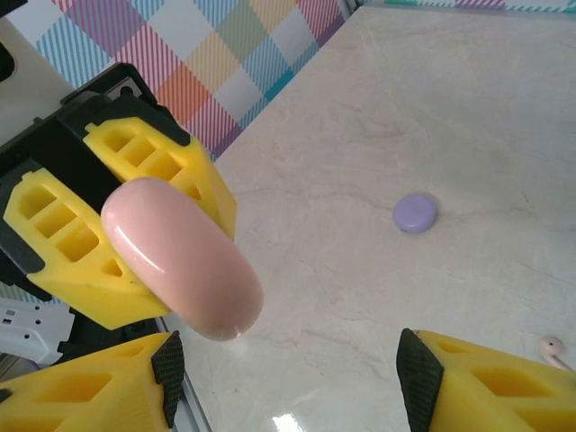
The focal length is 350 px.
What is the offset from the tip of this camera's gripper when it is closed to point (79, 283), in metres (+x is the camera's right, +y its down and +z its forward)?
(-0.058, -0.017, 0.005)

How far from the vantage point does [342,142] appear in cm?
56.9

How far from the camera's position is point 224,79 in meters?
0.730

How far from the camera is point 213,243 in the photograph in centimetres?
8.5

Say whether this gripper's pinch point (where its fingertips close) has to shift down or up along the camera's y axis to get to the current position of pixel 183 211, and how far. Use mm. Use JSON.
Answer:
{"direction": "up", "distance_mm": 36}

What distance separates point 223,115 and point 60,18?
32.3 cm

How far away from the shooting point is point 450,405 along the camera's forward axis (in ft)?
0.214

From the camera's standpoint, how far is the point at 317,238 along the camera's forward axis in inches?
19.69

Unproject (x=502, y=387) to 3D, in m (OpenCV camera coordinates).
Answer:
(0.043, 0.034, 0.069)

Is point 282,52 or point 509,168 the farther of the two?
point 282,52

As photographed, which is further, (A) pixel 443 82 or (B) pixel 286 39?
(B) pixel 286 39

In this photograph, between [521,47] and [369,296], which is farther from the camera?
[521,47]

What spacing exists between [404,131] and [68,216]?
1.598ft

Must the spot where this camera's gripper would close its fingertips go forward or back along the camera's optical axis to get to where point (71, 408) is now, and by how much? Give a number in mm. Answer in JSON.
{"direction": "back", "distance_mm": 35}

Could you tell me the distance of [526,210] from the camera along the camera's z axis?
14.70 inches

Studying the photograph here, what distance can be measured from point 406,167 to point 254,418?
371 millimetres

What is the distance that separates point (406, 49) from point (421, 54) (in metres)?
0.039

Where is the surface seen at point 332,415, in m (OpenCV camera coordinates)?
(0.052, 0.209, 0.371)

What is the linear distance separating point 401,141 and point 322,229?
0.171 m

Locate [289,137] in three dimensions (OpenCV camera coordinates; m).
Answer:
(0.010, -0.146, 0.647)

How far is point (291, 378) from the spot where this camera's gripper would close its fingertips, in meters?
0.358

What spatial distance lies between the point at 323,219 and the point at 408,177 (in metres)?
0.128

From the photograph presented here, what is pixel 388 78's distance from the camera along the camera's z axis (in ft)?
1.935

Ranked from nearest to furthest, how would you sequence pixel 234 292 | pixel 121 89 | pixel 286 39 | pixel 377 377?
1. pixel 234 292
2. pixel 121 89
3. pixel 377 377
4. pixel 286 39

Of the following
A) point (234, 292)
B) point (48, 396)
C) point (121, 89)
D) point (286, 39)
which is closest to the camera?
point (48, 396)

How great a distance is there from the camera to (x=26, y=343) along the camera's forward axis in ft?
1.323

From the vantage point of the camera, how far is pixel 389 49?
24.70 inches
